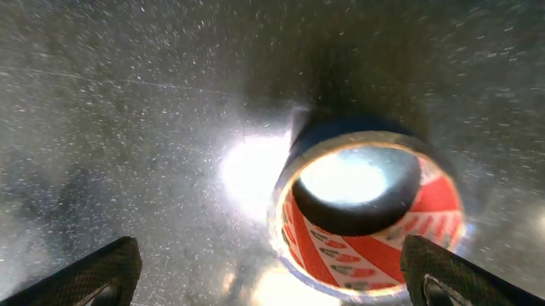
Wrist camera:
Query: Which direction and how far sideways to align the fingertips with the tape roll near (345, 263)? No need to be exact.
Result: Estimate: 0.04 meters right.
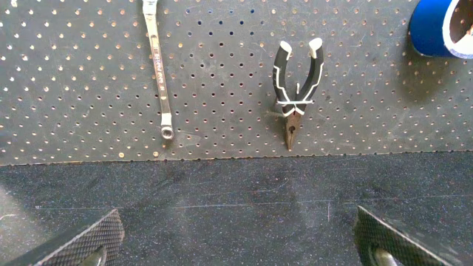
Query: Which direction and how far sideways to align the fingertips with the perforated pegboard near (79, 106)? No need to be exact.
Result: Estimate: 0.23 meters left.
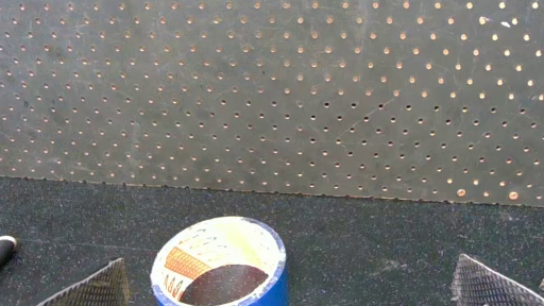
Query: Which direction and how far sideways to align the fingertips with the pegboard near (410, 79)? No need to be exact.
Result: Estimate: 0.10 meters right.
